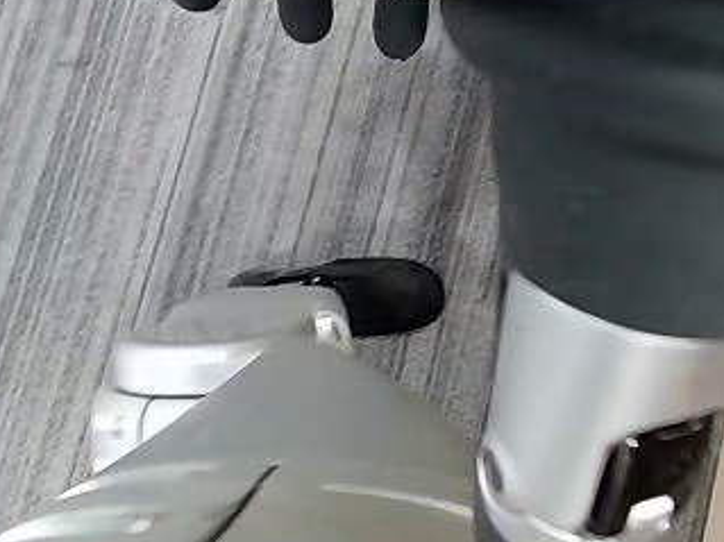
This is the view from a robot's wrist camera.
From the lens, the spot at <314, 261> is about 59.0 cm away.
The image puts the spot at <339, 475> at a depth of 15.0 cm.
The depth of the spot at <216, 191> is 59.0 cm.
In this photo, of the spot at <652, 293> and the spot at <223, 202>, the more distant one is the spot at <223, 202>.
As far as I can tell, the spot at <82, 175> is 59.0 cm from the camera.
